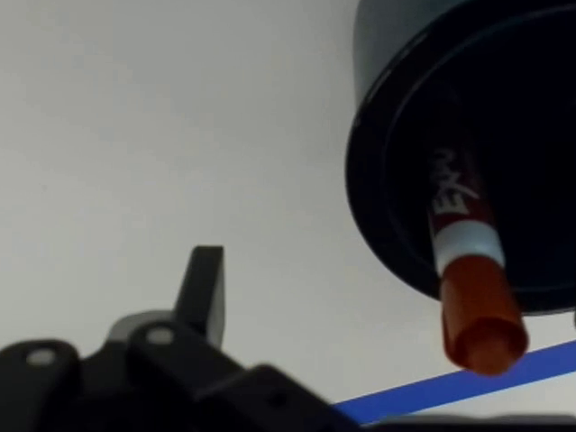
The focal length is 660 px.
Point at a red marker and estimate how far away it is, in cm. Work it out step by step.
Position in the image: (472, 300)
Opposite edges: (437, 272), (503, 253)
Apparent span = √((503 - 437)² + (272 - 253)²) = 69 px
Actual span ≈ 1.7 cm
Depth = focal length × actual span / apparent span = 660 × 1.7 / 69 = 16.3 cm
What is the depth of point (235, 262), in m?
0.313
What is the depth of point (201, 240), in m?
0.307
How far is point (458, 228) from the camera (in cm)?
17.0
